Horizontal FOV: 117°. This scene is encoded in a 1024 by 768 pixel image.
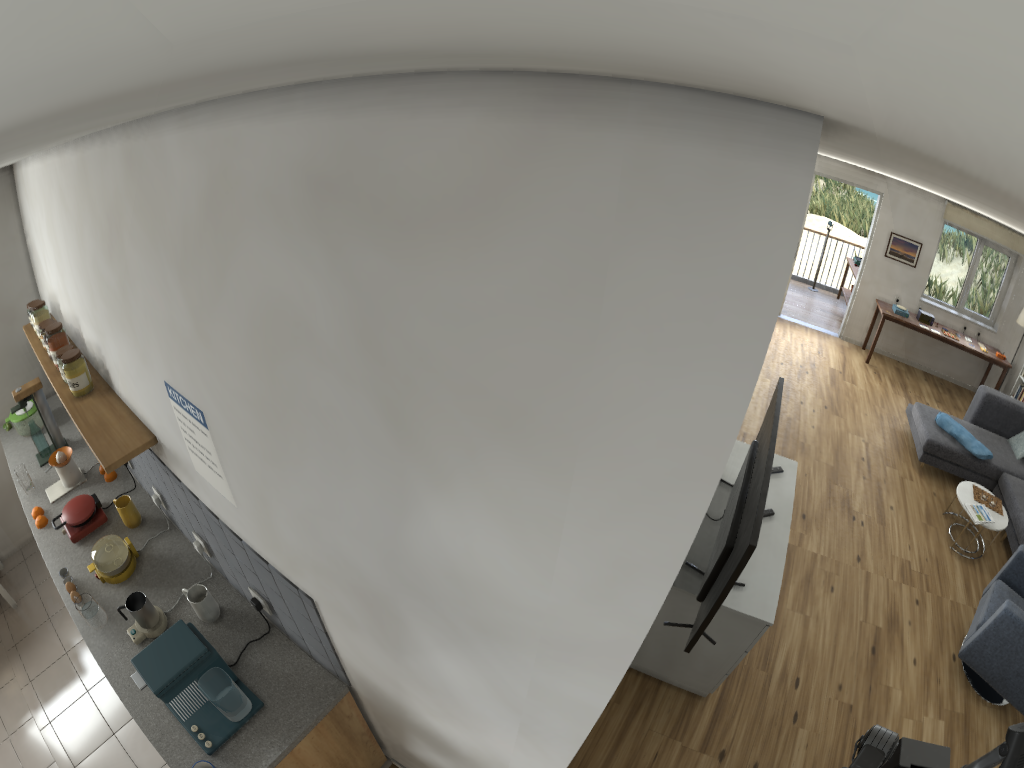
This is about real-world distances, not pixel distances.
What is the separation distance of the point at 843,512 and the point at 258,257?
414.3cm

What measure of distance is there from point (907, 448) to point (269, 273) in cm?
558.5

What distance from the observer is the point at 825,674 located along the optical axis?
2125 mm

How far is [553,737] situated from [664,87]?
948 millimetres

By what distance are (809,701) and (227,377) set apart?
2990 millimetres

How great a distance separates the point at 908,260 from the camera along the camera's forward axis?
5.129m

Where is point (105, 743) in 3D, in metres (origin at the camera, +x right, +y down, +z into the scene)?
(-2.039, 1.803, 1.443)

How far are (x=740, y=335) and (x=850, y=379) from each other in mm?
6236

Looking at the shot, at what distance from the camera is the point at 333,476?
0.675 m

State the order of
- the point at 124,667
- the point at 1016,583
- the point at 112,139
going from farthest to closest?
the point at 1016,583 > the point at 124,667 > the point at 112,139

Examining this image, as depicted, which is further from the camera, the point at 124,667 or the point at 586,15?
the point at 124,667

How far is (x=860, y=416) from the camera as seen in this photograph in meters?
4.439

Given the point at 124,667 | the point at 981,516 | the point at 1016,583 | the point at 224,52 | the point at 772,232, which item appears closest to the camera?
the point at 224,52

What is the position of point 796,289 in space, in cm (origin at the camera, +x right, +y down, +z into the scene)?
(507.3, -168.5, 783.8)

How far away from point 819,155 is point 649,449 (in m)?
6.970

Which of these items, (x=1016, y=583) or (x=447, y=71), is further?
(x=1016, y=583)

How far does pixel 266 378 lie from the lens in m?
0.661

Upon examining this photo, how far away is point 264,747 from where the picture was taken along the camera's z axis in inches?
41.91

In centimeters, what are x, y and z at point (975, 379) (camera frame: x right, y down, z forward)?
(677.3, -6.6, 510.0)

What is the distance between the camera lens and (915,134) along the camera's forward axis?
150 millimetres

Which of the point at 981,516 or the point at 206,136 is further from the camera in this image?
the point at 981,516

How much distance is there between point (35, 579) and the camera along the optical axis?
2.087 meters

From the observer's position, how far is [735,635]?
1811 mm
